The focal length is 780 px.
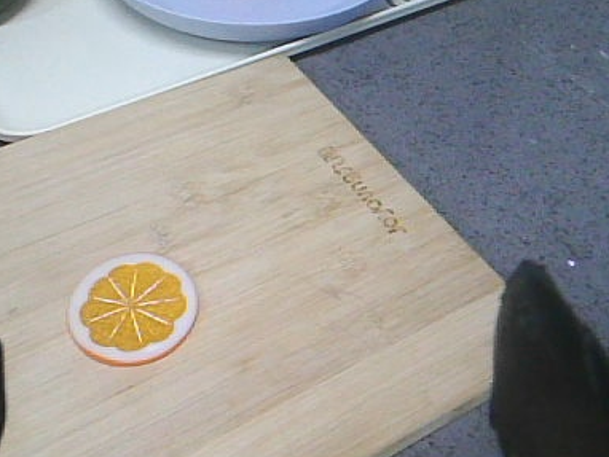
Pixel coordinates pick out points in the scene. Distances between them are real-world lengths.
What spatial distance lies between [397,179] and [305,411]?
13.9 centimetres

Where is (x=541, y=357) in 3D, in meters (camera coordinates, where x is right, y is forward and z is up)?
(0.029, 0.098, -0.016)

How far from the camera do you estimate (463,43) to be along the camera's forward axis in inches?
20.16

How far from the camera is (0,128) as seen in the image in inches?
16.67

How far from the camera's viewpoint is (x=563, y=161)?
0.442 m

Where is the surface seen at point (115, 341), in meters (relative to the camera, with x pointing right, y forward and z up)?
(-0.081, 0.336, -0.049)

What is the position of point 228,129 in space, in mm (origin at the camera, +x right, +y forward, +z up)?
(-42, 430, 55)

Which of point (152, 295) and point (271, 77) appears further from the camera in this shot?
point (271, 77)

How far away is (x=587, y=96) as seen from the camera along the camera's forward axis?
0.480 meters

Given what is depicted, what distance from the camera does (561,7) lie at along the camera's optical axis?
542mm

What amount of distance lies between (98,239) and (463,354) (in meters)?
0.178

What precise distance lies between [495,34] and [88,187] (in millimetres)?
288

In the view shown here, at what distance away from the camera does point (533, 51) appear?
1.669 feet

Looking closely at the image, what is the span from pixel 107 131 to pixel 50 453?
0.184 m

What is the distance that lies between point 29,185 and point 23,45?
5.55 inches

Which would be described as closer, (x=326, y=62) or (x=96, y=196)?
(x=96, y=196)

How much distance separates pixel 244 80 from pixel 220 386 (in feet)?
0.654

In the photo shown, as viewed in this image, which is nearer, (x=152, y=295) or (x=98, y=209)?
(x=152, y=295)

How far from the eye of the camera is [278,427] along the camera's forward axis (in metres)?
0.320

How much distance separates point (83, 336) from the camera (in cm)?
33.6

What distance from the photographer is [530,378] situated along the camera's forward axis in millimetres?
100

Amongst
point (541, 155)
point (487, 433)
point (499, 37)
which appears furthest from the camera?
point (499, 37)

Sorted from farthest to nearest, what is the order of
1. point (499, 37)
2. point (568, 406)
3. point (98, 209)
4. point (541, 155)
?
point (499, 37) → point (541, 155) → point (98, 209) → point (568, 406)
